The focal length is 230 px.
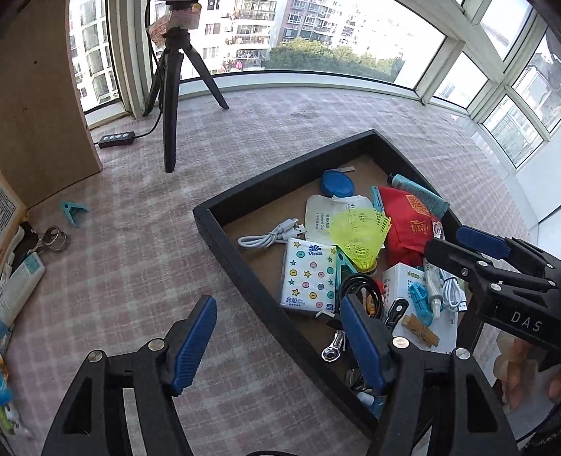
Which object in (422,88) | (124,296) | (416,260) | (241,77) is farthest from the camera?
(422,88)

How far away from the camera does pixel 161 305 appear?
20.1 centimetres

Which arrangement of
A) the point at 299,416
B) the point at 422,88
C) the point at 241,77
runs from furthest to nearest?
the point at 422,88, the point at 241,77, the point at 299,416

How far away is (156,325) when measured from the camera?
190 mm

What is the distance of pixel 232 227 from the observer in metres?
0.256

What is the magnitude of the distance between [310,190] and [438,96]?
970 mm

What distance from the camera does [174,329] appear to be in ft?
0.268

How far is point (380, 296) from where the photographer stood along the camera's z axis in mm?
207

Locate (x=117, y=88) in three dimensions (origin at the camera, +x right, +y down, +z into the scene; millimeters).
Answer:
(-301, -264, 281)

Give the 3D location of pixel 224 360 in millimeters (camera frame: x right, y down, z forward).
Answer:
(-54, 128, 190)

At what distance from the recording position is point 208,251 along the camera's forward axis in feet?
0.784

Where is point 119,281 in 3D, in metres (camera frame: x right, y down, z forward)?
(-0.177, 0.057, 0.200)

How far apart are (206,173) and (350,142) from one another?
0.209m

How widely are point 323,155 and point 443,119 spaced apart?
0.761m

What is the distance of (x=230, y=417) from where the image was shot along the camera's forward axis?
16.1 centimetres

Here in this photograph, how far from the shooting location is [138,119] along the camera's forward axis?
318mm

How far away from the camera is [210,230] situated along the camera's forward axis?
200 mm

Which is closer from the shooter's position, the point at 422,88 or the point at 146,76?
the point at 146,76

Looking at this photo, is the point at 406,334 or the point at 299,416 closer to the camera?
the point at 299,416

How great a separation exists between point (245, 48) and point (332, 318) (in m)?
0.492

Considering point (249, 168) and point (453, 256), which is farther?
point (249, 168)

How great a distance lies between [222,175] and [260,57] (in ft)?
1.033

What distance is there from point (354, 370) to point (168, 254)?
9.12 inches
